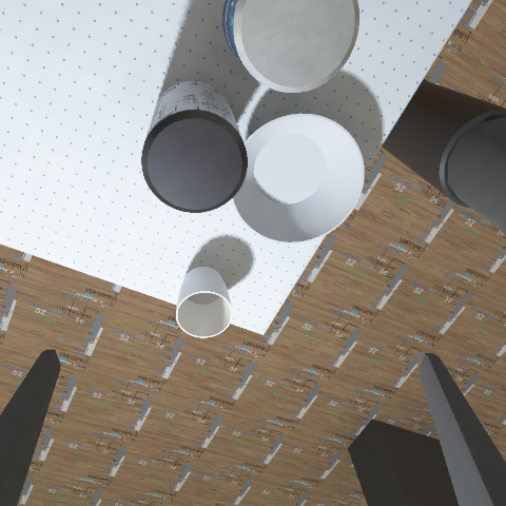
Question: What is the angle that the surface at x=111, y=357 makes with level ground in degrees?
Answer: 0

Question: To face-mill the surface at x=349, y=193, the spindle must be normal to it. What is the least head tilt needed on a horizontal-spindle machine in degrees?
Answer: 30

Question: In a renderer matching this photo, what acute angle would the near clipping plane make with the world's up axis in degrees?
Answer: 61

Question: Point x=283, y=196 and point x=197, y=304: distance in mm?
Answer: 138

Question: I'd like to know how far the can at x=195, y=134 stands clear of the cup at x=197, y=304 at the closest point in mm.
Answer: 102

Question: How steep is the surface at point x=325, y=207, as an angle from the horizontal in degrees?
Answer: 54

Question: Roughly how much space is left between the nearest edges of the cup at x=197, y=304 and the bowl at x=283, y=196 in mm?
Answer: 60

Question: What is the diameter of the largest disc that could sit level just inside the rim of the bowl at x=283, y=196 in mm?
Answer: 110

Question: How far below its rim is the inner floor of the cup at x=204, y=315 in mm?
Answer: 47

